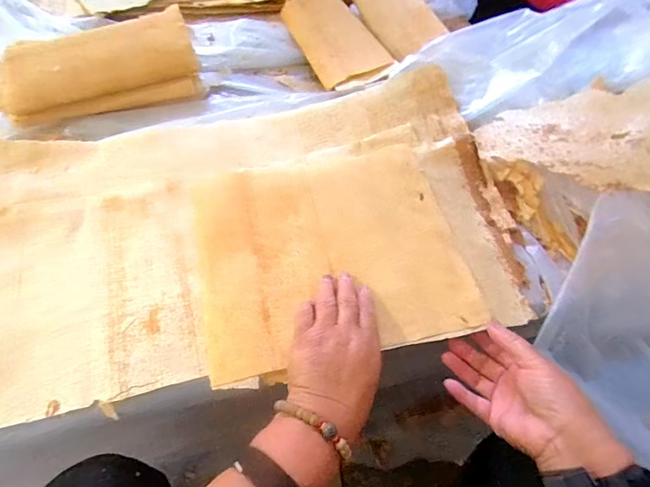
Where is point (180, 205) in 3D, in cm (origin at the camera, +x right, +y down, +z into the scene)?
(-18.7, -4.8, 47.9)

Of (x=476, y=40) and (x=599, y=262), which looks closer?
(x=599, y=262)

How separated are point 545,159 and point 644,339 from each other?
0.225 metres

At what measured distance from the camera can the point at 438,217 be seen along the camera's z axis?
0.495 metres

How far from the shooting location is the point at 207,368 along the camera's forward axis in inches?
15.05

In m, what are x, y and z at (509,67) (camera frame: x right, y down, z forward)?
(0.261, -0.251, 0.571)

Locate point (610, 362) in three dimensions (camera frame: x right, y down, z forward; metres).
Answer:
(0.306, 0.128, 0.441)

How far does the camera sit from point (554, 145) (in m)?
0.485

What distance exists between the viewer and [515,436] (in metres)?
0.369

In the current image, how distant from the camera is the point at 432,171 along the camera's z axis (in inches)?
20.52

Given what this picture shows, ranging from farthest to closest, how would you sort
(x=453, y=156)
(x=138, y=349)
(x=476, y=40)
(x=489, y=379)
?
(x=476, y=40) > (x=453, y=156) > (x=489, y=379) > (x=138, y=349)

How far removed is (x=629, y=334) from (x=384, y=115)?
0.391 meters

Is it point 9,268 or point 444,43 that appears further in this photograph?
point 444,43

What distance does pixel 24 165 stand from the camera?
474mm

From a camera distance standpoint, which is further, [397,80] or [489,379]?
[397,80]

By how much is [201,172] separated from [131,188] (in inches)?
3.70

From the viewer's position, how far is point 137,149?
51.5 cm

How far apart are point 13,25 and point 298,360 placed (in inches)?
32.73

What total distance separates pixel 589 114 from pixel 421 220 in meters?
0.228

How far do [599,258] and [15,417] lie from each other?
2.039 ft

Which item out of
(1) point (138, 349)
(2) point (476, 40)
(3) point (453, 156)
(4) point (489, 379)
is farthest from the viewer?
(2) point (476, 40)

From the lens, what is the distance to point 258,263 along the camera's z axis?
44.1 cm

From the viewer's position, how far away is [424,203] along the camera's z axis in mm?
503
